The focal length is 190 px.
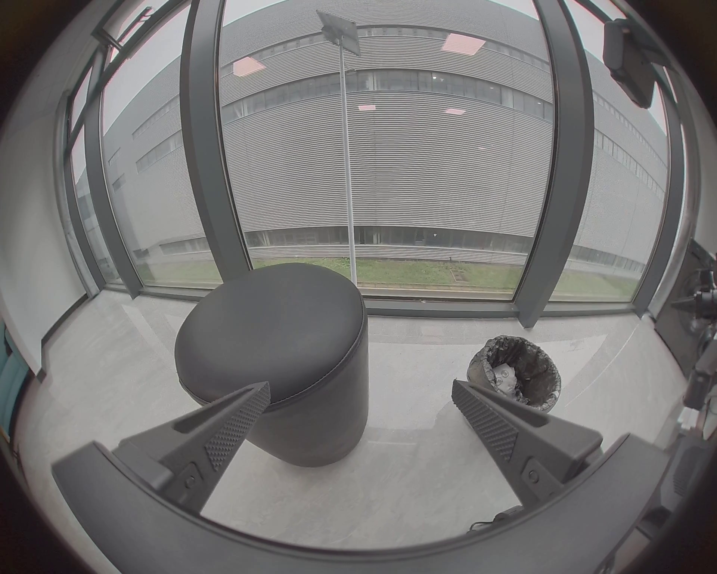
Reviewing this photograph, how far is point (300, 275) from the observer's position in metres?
0.334

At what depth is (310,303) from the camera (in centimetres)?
27.4

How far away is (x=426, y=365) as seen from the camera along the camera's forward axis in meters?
0.654

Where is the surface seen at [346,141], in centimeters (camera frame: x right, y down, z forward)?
(-4.9, -53.3, 59.7)

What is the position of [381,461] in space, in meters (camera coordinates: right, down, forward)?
(0.056, 0.461, 0.411)

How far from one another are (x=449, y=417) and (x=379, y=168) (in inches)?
34.29

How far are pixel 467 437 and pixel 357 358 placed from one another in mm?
501

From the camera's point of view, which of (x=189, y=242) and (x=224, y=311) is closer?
(x=224, y=311)

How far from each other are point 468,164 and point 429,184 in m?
0.167

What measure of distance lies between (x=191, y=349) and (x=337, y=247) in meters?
0.710

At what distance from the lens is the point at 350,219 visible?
0.769m

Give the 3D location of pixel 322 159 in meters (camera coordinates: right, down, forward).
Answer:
(-0.143, -0.490, 0.645)

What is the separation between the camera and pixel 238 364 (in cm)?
19.3

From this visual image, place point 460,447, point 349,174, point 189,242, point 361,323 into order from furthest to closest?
point 189,242
point 349,174
point 460,447
point 361,323

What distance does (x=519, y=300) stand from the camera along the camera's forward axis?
2.562ft

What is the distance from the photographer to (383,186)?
0.685 meters

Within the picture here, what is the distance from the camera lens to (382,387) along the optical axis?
0.601 metres

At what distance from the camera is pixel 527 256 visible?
72.1 cm

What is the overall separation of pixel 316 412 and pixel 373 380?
465mm

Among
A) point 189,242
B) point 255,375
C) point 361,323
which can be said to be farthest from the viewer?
point 189,242

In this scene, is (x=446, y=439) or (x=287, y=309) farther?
(x=446, y=439)

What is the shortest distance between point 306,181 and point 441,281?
28.98 inches
